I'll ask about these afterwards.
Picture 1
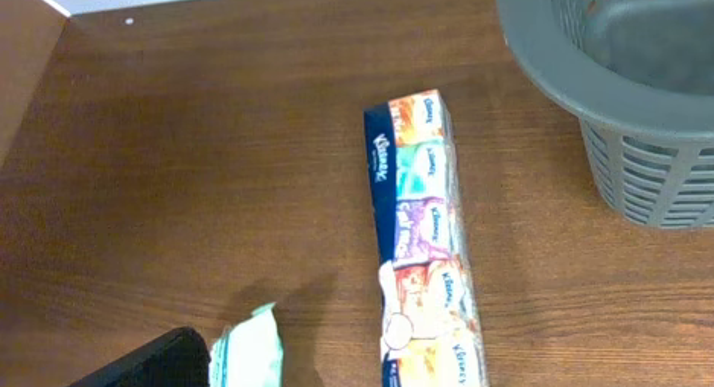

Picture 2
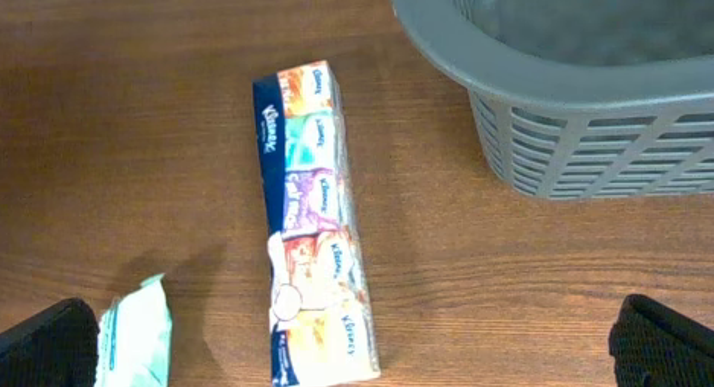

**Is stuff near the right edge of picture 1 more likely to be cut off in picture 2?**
No

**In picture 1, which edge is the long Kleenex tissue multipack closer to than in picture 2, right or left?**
Right

